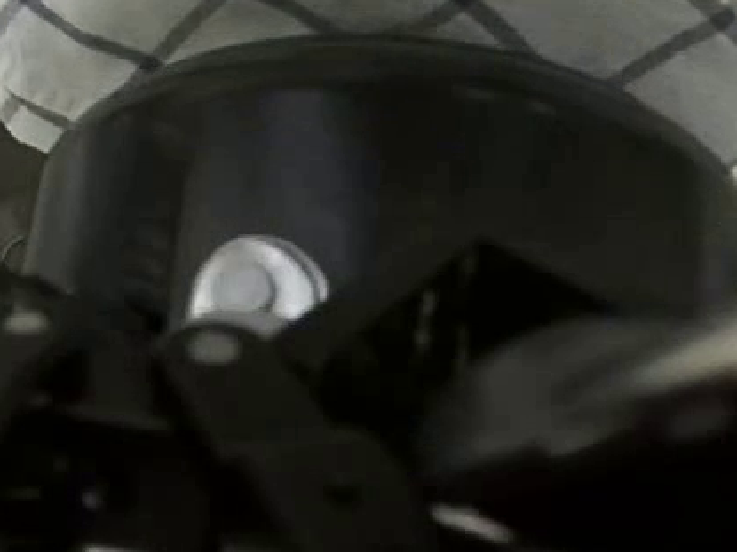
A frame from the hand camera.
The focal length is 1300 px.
I'd like the distance from the camera to pixel (x=9, y=364). Give it in cm. Digits only. Answer: 12.0
which is nearer, pixel (x=535, y=267) or pixel (x=260, y=371) Answer: pixel (x=260, y=371)
Find the distance between pixel (x=501, y=462) and the camera. Give it in cm. Digits only. Answer: 10.4
